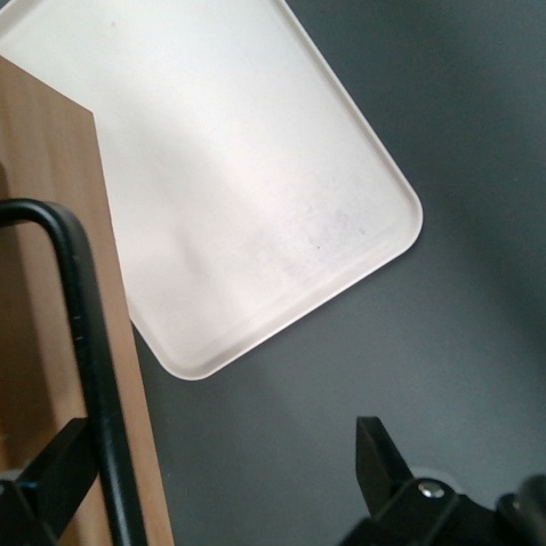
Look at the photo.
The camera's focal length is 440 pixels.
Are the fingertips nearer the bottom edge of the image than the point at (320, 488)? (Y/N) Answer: N
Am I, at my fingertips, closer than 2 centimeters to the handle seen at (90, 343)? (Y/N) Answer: N
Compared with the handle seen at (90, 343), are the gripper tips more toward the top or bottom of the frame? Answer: bottom
